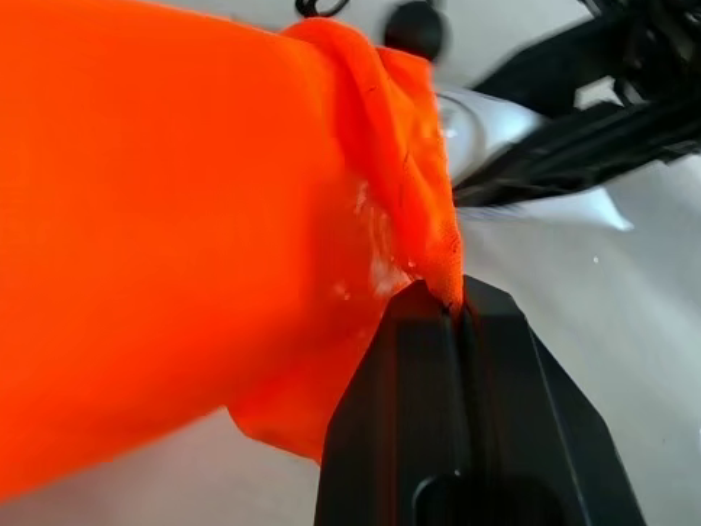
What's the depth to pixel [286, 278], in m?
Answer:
0.100
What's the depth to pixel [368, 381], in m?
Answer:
0.068
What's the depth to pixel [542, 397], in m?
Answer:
0.064
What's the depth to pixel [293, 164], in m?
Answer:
0.102
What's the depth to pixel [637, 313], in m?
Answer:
0.262
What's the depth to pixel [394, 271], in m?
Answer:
0.099
